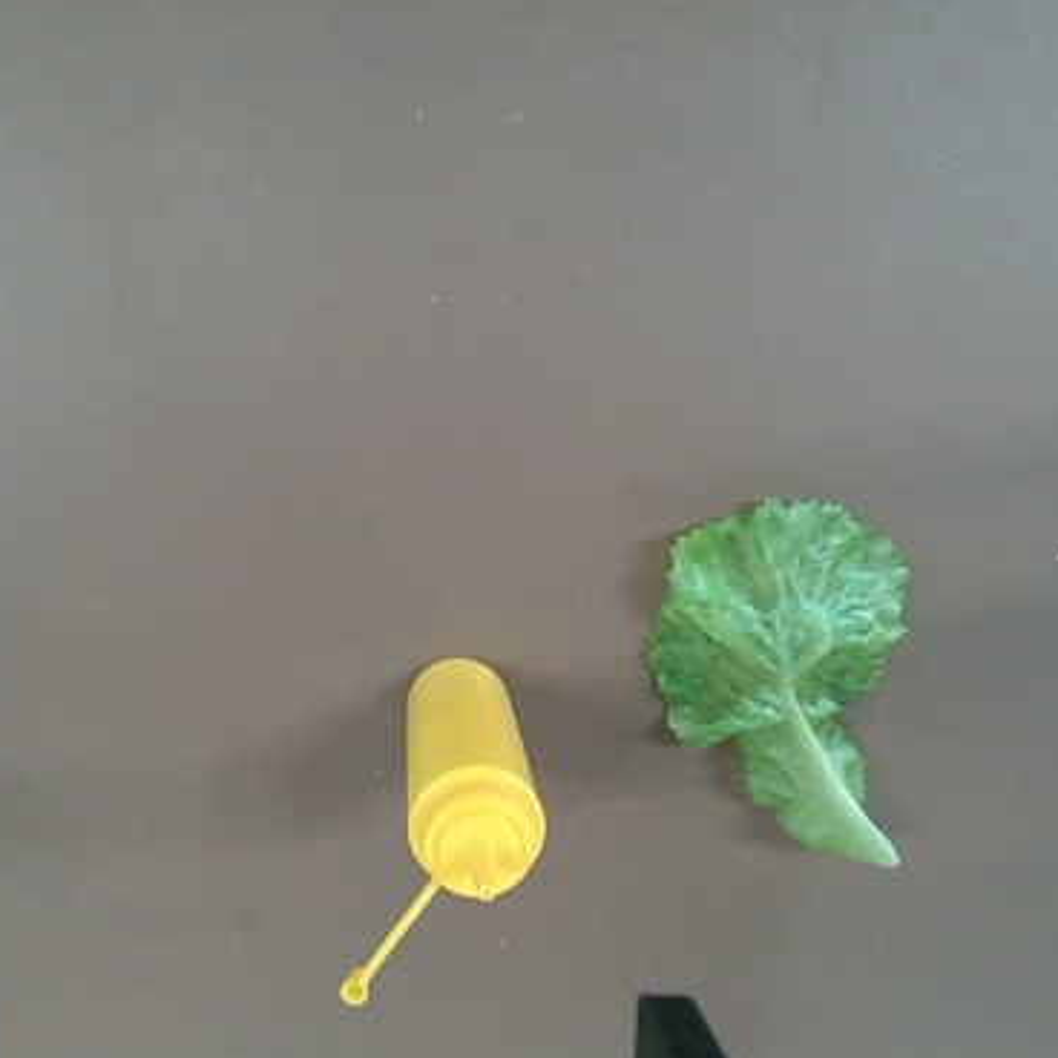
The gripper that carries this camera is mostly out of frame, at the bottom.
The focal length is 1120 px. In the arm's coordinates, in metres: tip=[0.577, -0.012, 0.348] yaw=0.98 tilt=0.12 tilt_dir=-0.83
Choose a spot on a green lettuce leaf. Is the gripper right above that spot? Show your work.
Green lettuce leaf: at (777, 625)
Spot straight below the gripper: (382, 567)
Offset right in the picture ≈ 0.174 m
Offset up in the picture ≈ -0.023 m
Picture right, in the arm's axes = (cos(yaw), sin(yaw)) = (cos(0.98), sin(0.98)) = (0.557, 0.830)
Picture up, in the arm's axes = (-sin(yaw), cos(yaw)) = (-0.830, 0.557)
Move = offset right * picture right + offset up * picture up = 0.174 * (0.557, 0.830) + (-0.023) * (-0.830, 0.557) = (0.116, 0.132) m
New position = tip + move = (0.577, -0.012) + (0.116, 0.132) = (0.693, 0.120) m
Length of the move = sqrt(0.116^2 + 0.132^2) = 0.176 m
Lined up (within 0.02 m)? 0.176 >= 0.02, so no
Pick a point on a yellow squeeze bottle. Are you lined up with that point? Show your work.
Yellow squeeze bottle: at (478, 817)
Spot straight below the gripper: (382, 567)
Offset right in the picture ≈ 0.036 m
Offset up in the picture ≈ -0.058 m
Picture right, in the arm's axes = (cos(yaw), sin(yaw)) = (cos(0.98), sin(0.98)) = (0.557, 0.830)
Picture up, in the arm's axes = (-sin(yaw), cos(yaw)) = (-0.830, 0.557)
Move = offset right * picture right + offset up * picture up = 0.036 * (0.557, 0.830) + (-0.058) * (-0.830, 0.557) = (0.068, -0.002) m
New position = tip + move = (0.577, -0.012) + (0.068, -0.002) = (0.645, -0.014) m
Length of the move = sqrt(0.068^2 + (-0.002)^2) = 0.068 m
Lined up (within 0.02 m)? 0.068 >= 0.02, so no
